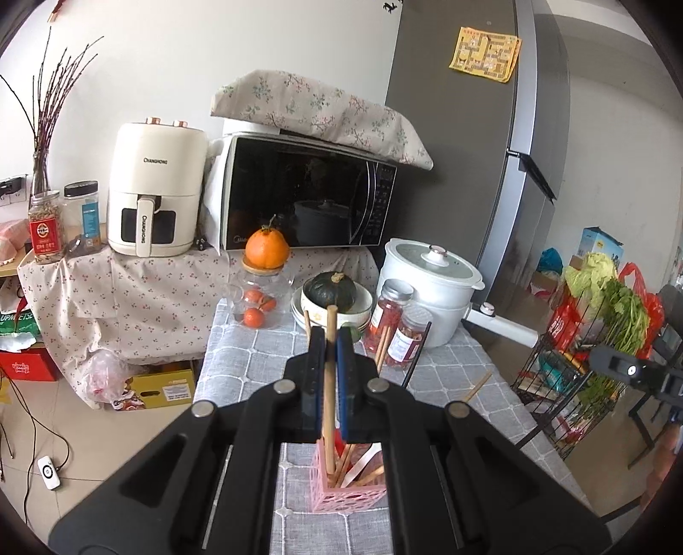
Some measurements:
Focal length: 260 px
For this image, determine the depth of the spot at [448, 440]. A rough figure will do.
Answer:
2 inches from the camera.
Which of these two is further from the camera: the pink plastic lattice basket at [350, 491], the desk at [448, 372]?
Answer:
The desk is the more distant one.
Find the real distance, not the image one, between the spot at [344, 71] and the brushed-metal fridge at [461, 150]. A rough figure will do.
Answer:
That's roughly 20 inches.
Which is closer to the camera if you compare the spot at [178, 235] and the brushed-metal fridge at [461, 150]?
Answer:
The spot at [178, 235] is closer.
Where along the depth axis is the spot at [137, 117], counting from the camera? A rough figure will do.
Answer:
Estimated at 20 inches.
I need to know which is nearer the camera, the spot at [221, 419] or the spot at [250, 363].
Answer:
Should be the spot at [221, 419].
